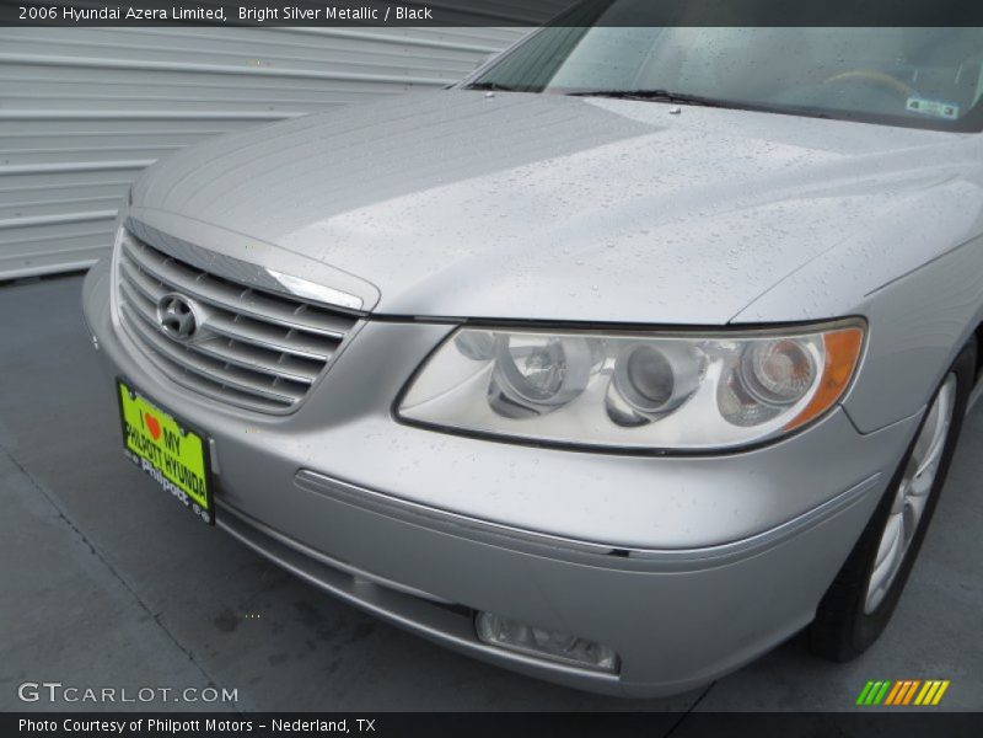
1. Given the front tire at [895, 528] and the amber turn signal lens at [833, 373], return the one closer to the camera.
the amber turn signal lens
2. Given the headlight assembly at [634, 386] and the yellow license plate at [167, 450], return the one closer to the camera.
the headlight assembly
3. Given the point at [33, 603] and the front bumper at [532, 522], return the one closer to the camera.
the front bumper at [532, 522]
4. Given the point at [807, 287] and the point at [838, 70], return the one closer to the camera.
the point at [807, 287]
